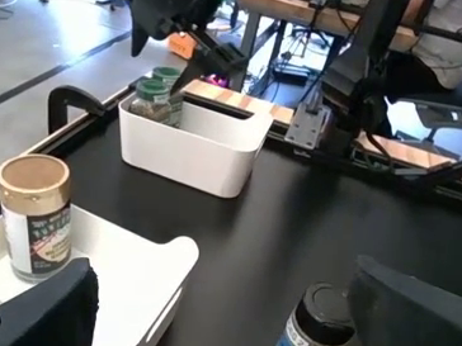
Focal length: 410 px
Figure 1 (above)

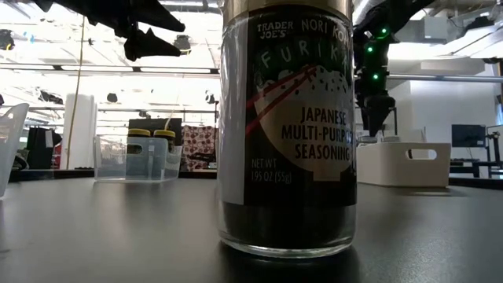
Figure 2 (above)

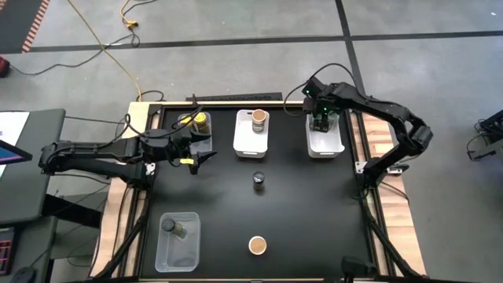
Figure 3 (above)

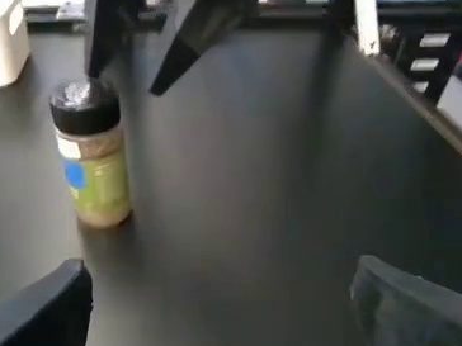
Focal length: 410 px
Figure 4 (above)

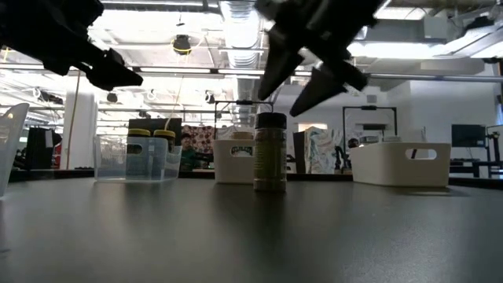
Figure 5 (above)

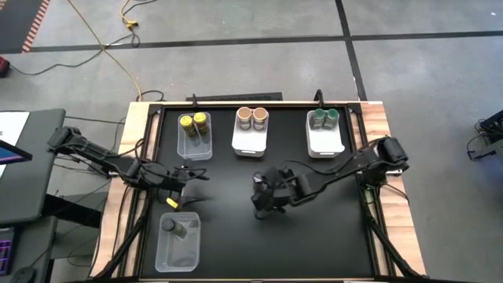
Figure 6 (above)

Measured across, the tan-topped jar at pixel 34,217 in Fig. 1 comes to 2 in.
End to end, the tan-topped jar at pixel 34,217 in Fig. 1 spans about 5 in.
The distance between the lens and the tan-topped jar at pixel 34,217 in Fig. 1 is 13 in.
